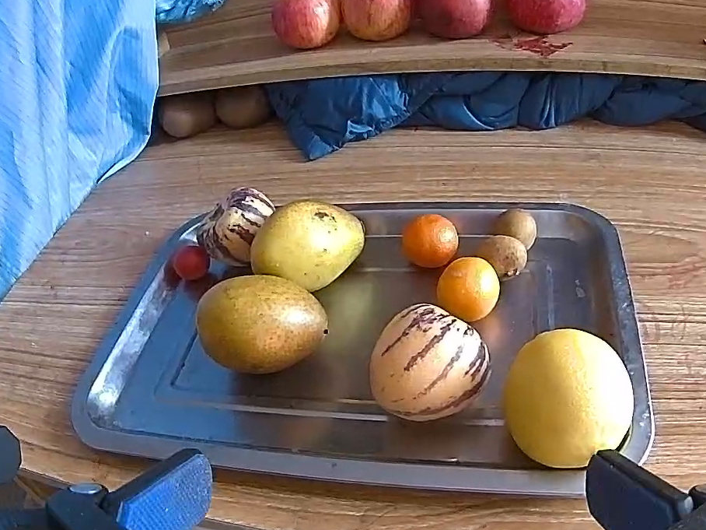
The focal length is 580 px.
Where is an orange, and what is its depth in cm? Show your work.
Location: (467, 289)
Edges: (441, 274), (496, 301)
Apparent size = √((496 − 441)² + (301 − 274)²) = 61 px
True size ≈ 3.2 cm
Distance = focal length × true size ÷ apparent size = 580 × 3.2 ÷ 61 = 30.4 cm
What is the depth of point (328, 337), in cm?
32.1
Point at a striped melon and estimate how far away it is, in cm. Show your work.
Location: (428, 359)
Edges: (378, 339), (476, 396)
Apparent size = √((476 − 378)² + (396 − 339)²) = 113 px
True size ≈ 4.9 cm
Distance = focal length × true size ÷ apparent size = 580 × 4.9 ÷ 113 = 25.2 cm
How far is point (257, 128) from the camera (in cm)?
52.7
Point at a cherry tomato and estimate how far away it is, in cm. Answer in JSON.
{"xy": [190, 261], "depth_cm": 36.2}
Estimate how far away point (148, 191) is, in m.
0.471
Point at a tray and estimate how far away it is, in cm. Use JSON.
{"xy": [152, 394], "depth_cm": 30.5}
